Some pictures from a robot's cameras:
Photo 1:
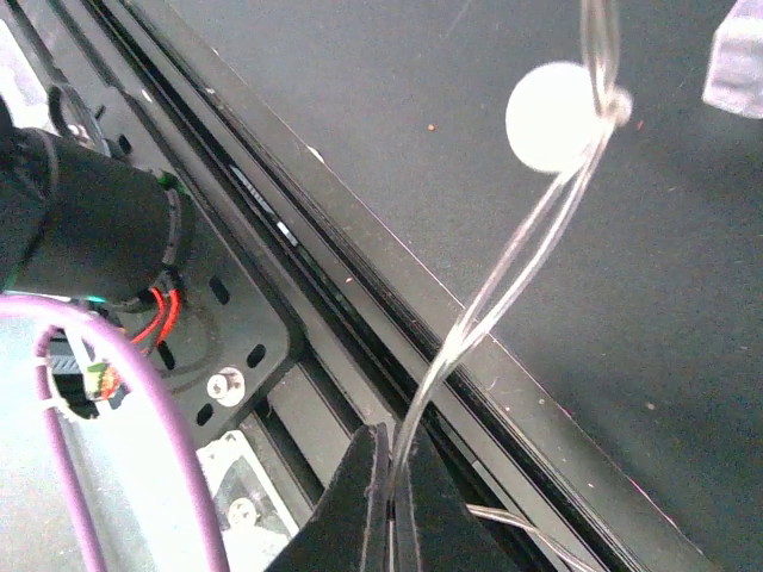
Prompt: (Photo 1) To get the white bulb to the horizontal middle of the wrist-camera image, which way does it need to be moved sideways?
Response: left

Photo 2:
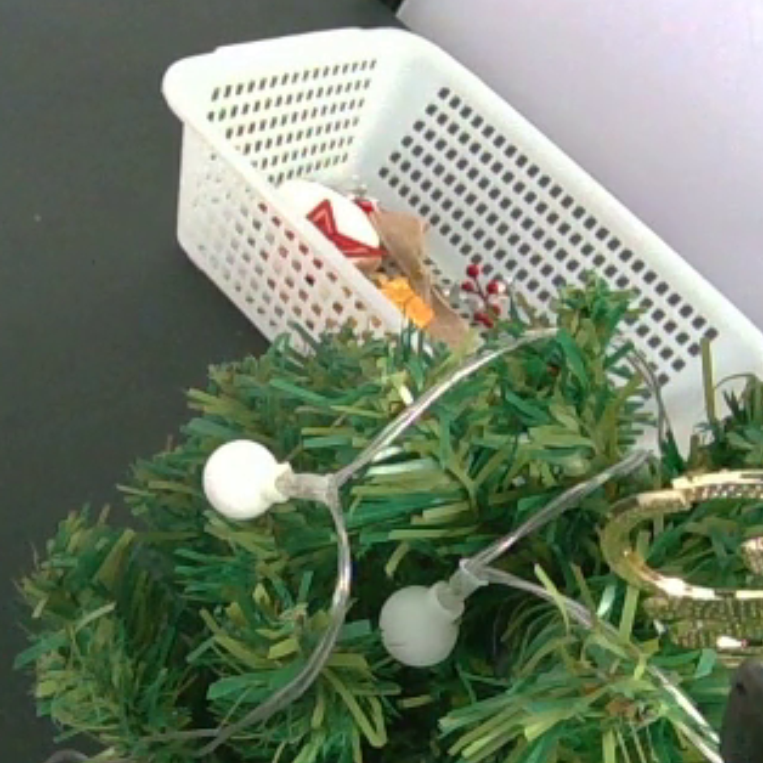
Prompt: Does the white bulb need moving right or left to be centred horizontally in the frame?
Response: right

